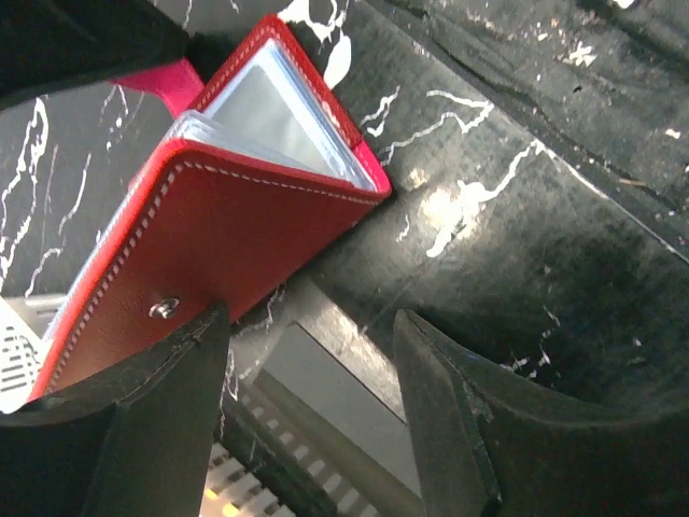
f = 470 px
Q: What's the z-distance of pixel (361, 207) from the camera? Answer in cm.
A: That's 14.4 centimetres.
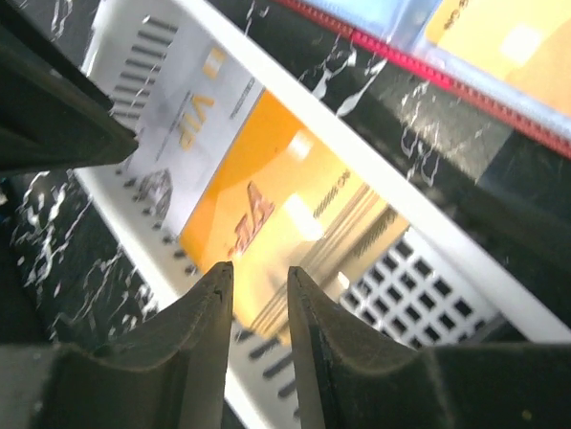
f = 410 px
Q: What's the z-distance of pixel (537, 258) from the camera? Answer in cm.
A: That's 13.7 centimetres.
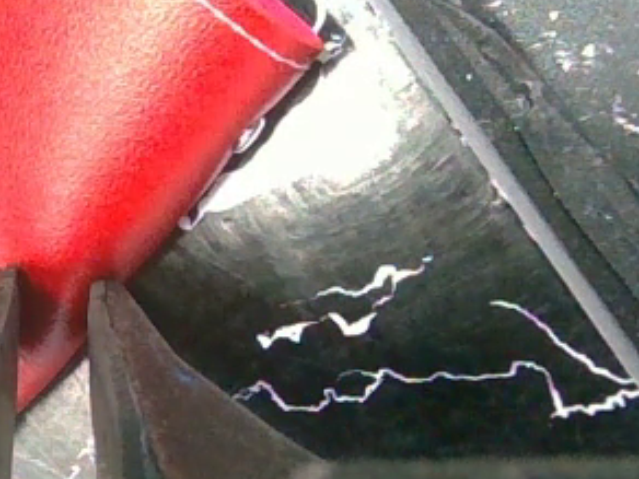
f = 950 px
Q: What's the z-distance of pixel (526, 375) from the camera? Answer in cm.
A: That's 13.6 centimetres.
